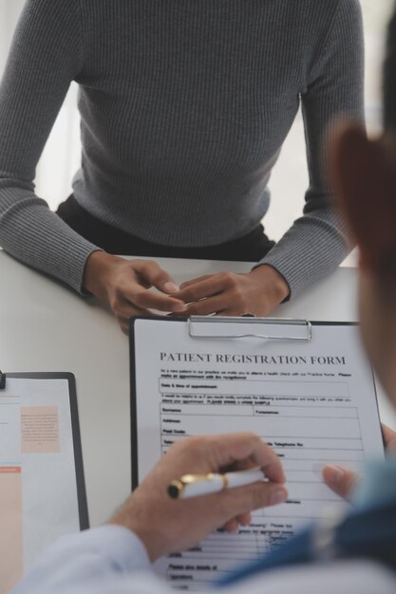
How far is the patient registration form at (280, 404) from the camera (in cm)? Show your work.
Endpoints: (204, 316), (204, 589)
Actual size ≈ 27.0 cm
Apparent size = 589 - 316 = 273 px
Focal length ≈ 710 px
Depth = focal length × actual size / apparent size = 710 × 27.0 / 273 = 70.2 cm
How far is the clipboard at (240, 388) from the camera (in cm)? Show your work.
Endpoints: (130, 403), (378, 405)
Actual size ≈ 26.8 cm
Apparent size = √((378 - 130)² + (405 - 403)²) = 248 px
Depth = focal length × actual size / apparent size = 710 × 26.8 / 248 = 76.7 cm
